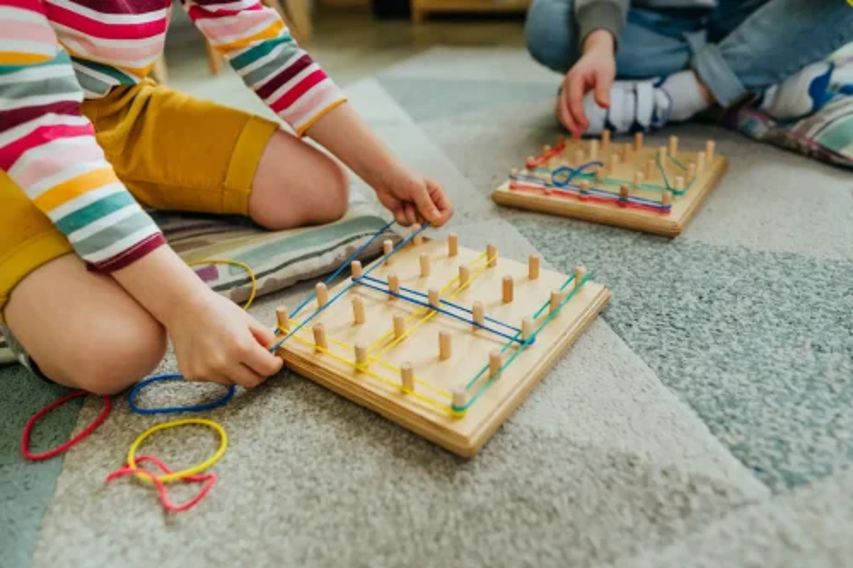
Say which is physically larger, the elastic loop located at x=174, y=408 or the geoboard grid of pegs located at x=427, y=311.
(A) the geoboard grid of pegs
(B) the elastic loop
(A) the geoboard grid of pegs
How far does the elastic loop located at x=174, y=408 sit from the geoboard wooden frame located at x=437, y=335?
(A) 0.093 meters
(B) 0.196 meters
(B) 0.196 meters
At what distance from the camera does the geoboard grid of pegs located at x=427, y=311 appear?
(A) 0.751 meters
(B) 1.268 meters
(A) 0.751 meters
